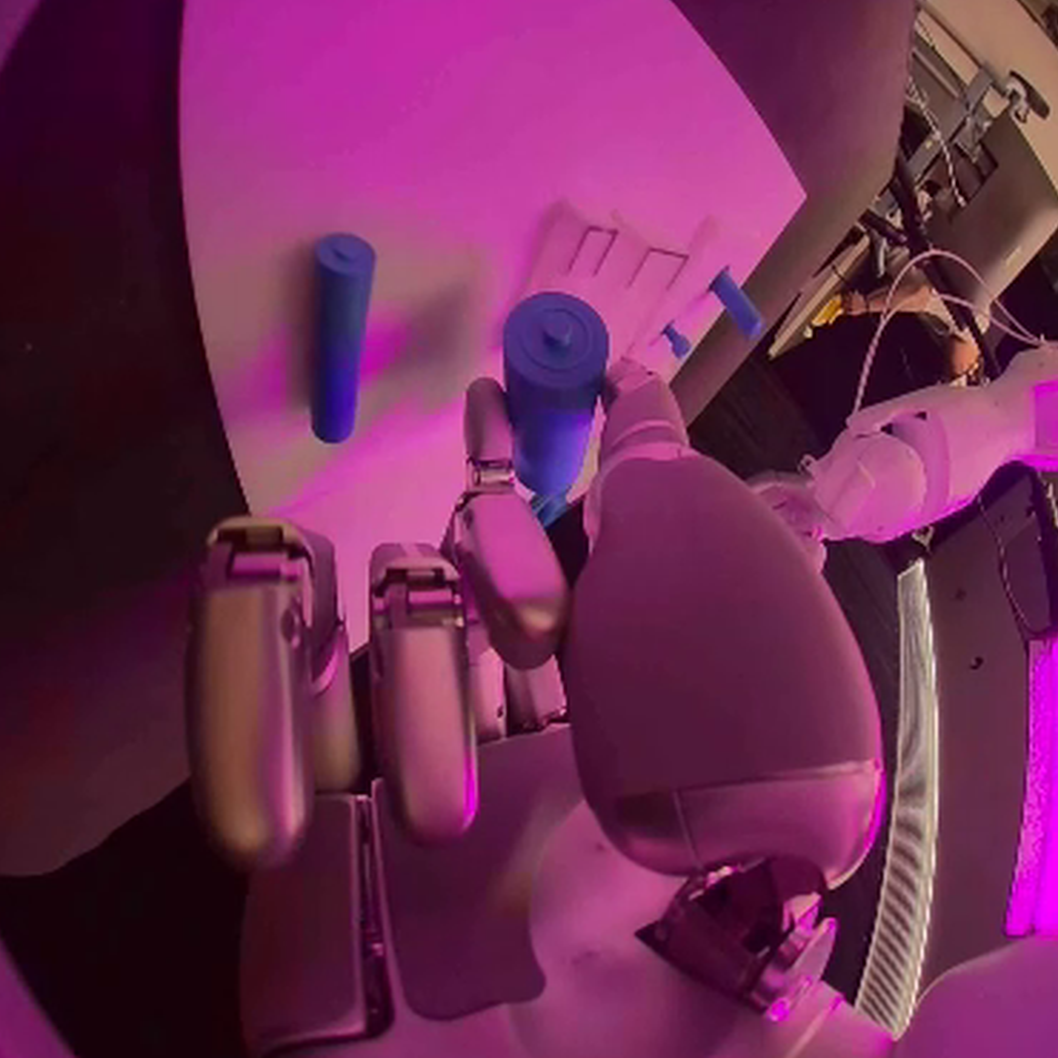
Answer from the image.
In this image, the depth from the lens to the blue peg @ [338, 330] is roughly 3.1 in.
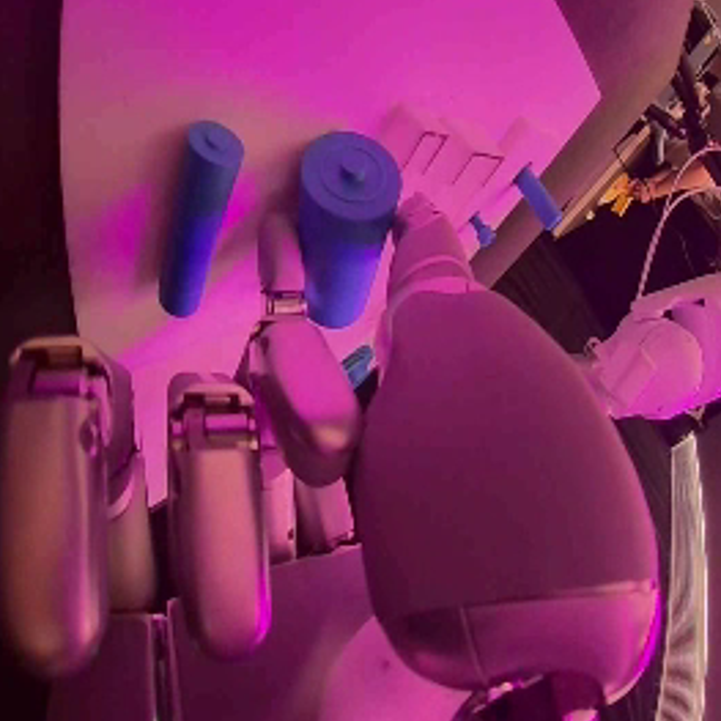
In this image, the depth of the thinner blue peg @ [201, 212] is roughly 3.3 in.
